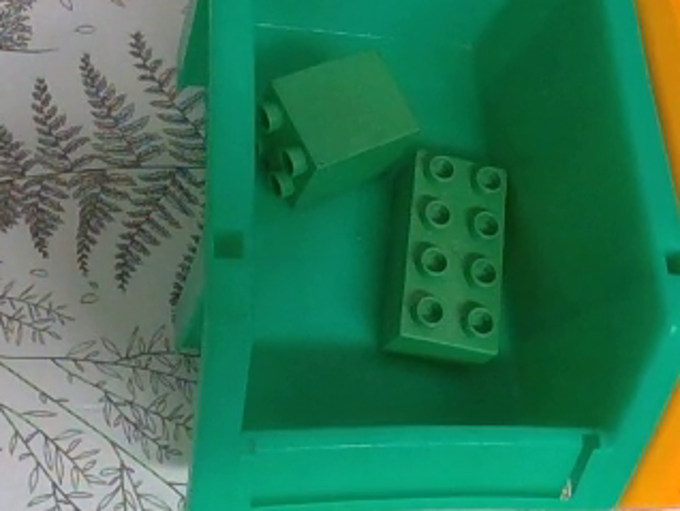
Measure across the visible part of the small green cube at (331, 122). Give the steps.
Physical span ≈ 3.9 cm
Edge pixels: (313, 66), (352, 184)
Span in the image = √((352 - 313)² + (184 - 66)²) = 124 px
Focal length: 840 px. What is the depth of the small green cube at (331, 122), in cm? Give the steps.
Depth = focal length · physical span / span in the image = 840 · 3.9 / 124 = 26.4 cm
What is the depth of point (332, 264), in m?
0.270
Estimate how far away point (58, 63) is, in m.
0.277
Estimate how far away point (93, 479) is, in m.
0.235
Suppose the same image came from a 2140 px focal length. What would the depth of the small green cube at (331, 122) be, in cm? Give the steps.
Depth = focal length · physical span / span in the image = 2140 · 3.9 / 124 = 67.3 cm
